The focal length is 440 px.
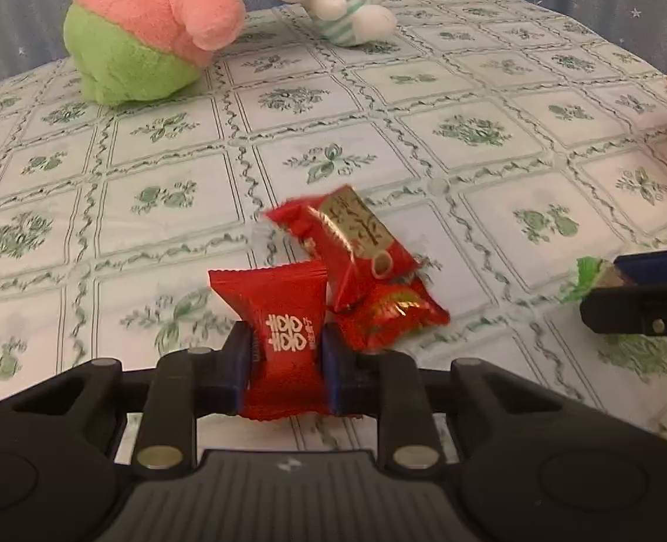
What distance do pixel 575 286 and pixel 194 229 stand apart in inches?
7.99

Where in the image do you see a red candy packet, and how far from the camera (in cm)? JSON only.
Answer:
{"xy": [283, 312], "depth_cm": 14.3}

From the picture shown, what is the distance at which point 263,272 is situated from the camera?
0.517 feet

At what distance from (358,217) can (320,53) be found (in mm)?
260

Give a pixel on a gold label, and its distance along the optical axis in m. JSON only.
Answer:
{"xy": [359, 236], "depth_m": 0.190}

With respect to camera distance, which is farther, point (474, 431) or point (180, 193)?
point (180, 193)

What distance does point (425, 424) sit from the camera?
7.5cm

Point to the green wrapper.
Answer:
(585, 274)

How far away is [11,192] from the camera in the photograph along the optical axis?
0.850ft

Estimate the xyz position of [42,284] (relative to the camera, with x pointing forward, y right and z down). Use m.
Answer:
(0.204, -0.159, 0.011)

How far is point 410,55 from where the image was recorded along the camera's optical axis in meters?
0.376

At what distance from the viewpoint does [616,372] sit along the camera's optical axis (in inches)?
6.64

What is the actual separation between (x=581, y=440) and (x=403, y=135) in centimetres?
25.1

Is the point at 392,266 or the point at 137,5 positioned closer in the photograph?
the point at 392,266

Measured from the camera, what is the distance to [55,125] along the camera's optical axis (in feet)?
1.057

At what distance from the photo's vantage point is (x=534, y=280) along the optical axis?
20.5cm

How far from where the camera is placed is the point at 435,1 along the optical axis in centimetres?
51.9

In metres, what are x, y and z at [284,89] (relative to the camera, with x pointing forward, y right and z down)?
(0.332, -0.038, -0.146)

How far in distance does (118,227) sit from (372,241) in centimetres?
14.7

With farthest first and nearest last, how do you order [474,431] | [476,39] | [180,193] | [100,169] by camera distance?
[476,39] → [100,169] → [180,193] → [474,431]
